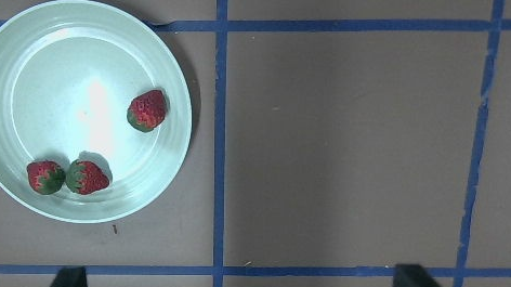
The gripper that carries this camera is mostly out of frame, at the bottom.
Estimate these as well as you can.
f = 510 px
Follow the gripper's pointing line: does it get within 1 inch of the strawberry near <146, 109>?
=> no
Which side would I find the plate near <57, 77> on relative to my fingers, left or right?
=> Left, as far as I can tell.
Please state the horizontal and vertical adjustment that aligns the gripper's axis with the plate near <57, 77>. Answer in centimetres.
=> It's 14.8 centimetres to the left and 4.5 centimetres up in the gripper's frame.
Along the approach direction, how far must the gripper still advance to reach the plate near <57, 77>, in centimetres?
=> Approximately 30.7 centimetres.
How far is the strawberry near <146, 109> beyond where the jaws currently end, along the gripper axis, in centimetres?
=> Something like 28.0 centimetres.
